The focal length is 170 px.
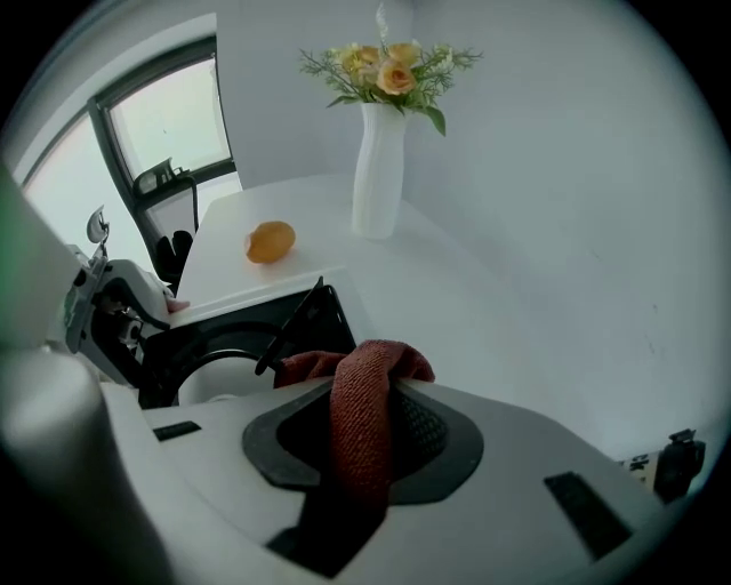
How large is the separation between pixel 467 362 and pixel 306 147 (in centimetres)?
123.5

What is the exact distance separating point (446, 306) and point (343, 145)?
114.4cm

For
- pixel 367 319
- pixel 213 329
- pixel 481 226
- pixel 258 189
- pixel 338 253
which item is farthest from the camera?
pixel 258 189

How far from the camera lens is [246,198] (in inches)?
18.37

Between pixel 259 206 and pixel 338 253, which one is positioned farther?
pixel 259 206

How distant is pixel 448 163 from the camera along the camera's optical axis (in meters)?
0.383

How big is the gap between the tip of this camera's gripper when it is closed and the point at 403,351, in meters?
0.036

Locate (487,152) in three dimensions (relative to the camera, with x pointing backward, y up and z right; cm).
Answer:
(-28.9, 32.6, 28.9)

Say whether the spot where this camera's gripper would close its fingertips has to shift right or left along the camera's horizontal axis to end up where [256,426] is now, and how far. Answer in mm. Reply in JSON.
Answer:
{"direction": "left", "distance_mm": 30}

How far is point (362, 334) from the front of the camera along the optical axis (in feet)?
0.739

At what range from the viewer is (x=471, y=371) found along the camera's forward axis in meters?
0.201

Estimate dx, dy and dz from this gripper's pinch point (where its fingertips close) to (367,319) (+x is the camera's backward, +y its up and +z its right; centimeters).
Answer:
(-13.3, 1.3, 1.1)

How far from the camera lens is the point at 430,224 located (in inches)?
16.54

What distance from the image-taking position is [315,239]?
1.114 feet

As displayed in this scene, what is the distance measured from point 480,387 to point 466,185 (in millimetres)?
448

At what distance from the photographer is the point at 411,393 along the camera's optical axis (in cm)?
7.9

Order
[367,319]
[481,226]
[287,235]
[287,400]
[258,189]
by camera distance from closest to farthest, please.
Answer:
[287,400] < [367,319] < [287,235] < [481,226] < [258,189]

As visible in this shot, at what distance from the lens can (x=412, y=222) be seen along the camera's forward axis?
41.7 cm

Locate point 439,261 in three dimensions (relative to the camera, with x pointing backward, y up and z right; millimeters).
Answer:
(-332, 60, 152)

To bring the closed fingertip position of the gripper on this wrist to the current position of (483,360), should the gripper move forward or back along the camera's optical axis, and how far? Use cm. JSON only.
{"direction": "forward", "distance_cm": 10.5}

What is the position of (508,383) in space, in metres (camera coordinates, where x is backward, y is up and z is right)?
(-0.188, -0.134, 0.209)

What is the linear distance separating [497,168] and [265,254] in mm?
517

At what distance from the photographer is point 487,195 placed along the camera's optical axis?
0.328 metres

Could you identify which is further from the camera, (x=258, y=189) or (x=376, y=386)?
(x=258, y=189)

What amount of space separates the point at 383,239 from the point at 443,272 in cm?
14.1

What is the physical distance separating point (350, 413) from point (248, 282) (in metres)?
0.274

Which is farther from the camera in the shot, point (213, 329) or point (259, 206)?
point (259, 206)
